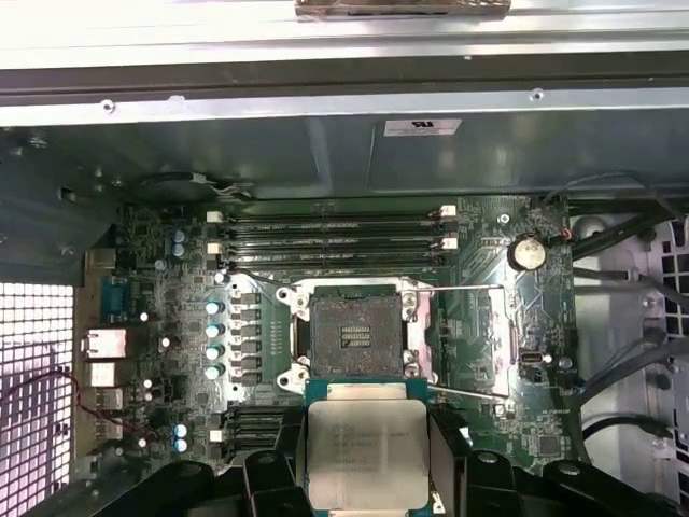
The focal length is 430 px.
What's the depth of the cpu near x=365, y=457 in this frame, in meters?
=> From the lens, the cpu near x=365, y=457 is about 0.152 m away.
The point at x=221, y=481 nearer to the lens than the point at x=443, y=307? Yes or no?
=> Yes.
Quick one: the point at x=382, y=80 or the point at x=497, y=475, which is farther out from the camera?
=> Out of the point at x=497, y=475 and the point at x=382, y=80, the one further from the camera is the point at x=382, y=80.
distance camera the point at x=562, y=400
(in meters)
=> The distance between the lens and the point at x=562, y=400 is 0.272 m.
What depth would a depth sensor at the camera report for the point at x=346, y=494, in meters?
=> Along the camera's viewing axis, the point at x=346, y=494 is 0.151 m out.
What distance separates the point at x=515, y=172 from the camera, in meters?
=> The estimated depth of the point at x=515, y=172 from the camera is 0.240 m.
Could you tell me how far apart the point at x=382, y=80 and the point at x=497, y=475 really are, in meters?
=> The Euclidean distance from the point at x=382, y=80 to the point at x=497, y=475 measures 0.118 m.
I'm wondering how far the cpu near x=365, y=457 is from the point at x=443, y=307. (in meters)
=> The distance of the point at x=443, y=307 from the cpu near x=365, y=457 is about 0.144 m.
